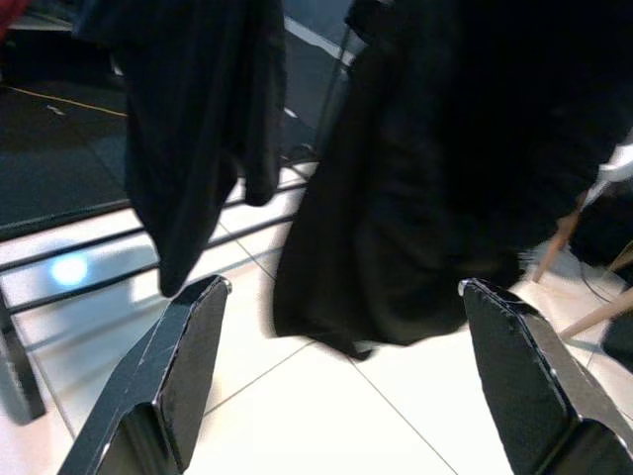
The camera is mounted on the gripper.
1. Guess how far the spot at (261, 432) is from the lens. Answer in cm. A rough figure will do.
85 cm
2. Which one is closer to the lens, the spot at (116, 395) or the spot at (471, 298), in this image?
the spot at (116, 395)
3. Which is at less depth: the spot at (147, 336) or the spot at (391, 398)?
the spot at (147, 336)
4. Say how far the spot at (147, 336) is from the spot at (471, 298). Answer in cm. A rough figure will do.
8 cm
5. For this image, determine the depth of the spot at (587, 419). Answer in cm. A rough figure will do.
6 cm
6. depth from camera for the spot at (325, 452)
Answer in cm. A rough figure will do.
85 cm
